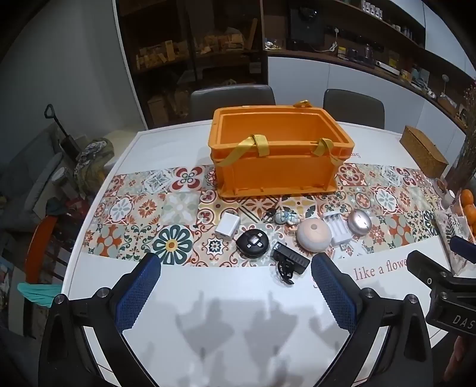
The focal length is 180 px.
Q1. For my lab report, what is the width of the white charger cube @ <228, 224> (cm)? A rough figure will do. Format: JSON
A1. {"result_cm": 4}

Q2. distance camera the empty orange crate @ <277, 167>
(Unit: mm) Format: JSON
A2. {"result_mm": 358}

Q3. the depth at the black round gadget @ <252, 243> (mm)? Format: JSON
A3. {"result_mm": 323}

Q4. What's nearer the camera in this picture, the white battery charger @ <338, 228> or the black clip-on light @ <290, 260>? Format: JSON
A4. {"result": "black clip-on light"}

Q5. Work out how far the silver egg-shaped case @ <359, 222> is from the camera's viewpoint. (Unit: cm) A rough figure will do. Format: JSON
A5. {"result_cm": 33}

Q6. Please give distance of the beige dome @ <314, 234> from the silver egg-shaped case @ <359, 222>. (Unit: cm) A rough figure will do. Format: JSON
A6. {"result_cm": 12}

